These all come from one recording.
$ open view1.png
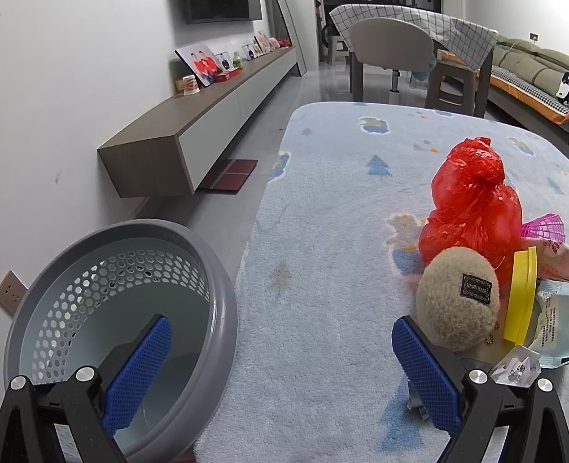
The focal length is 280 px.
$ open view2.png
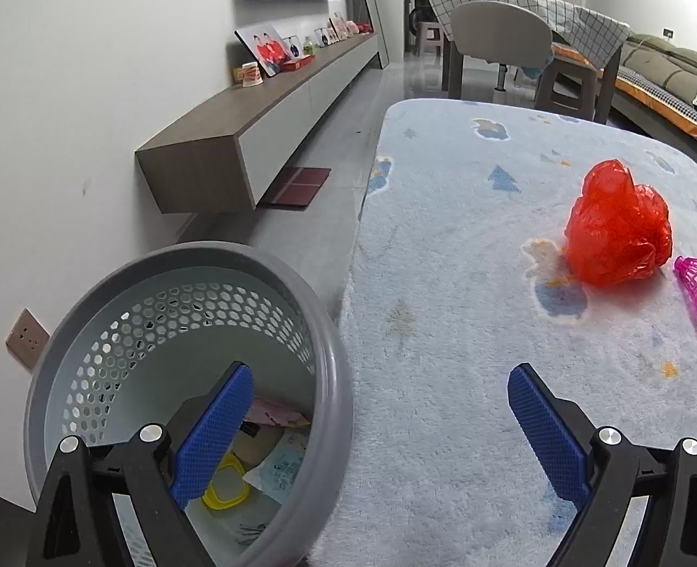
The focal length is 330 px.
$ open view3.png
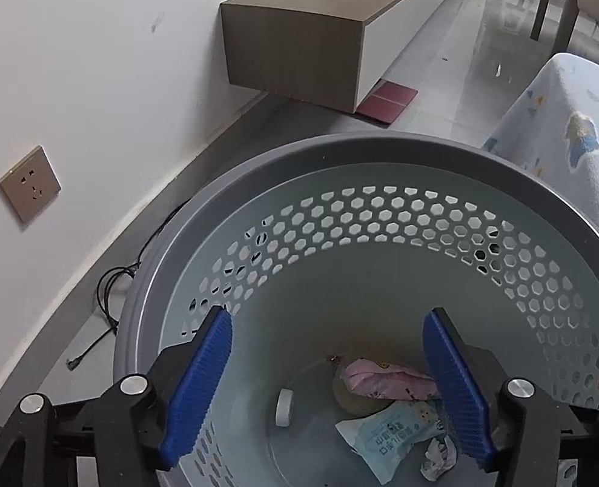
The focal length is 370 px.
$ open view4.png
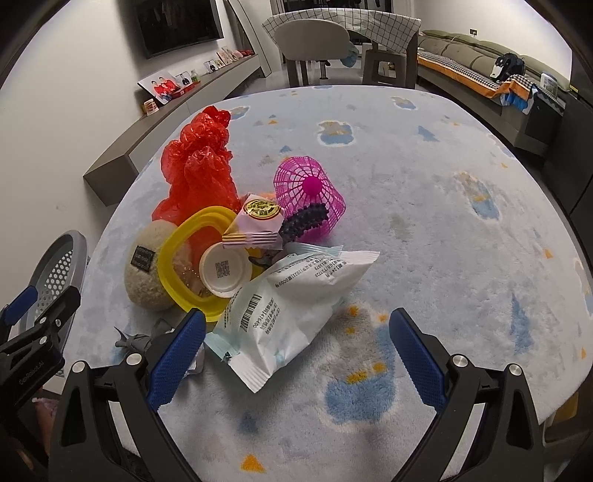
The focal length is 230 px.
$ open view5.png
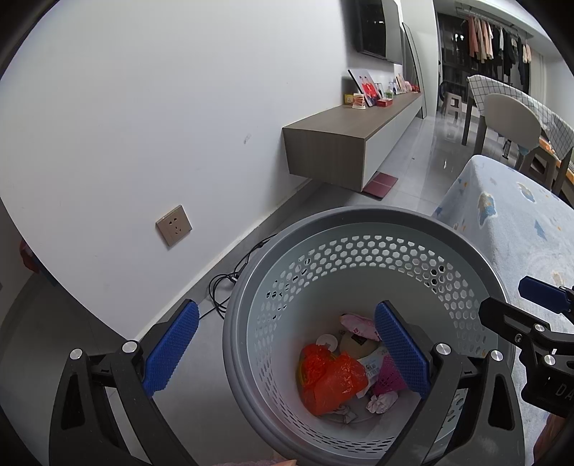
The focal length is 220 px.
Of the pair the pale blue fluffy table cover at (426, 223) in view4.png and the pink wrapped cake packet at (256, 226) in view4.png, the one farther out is the pale blue fluffy table cover.
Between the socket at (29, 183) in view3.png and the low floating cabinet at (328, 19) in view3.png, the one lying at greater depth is the low floating cabinet.
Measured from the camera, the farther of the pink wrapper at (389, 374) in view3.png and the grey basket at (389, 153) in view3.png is the pink wrapper.
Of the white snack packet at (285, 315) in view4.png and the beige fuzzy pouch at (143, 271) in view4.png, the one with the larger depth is the beige fuzzy pouch.
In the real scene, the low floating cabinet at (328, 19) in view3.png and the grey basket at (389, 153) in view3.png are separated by 51 cm, point to point.
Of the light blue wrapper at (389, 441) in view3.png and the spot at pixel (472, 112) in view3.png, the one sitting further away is the spot at pixel (472, 112) in view3.png.
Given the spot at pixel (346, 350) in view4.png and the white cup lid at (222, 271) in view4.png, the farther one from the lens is the white cup lid at (222, 271) in view4.png.
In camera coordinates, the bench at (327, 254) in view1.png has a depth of 24 cm.
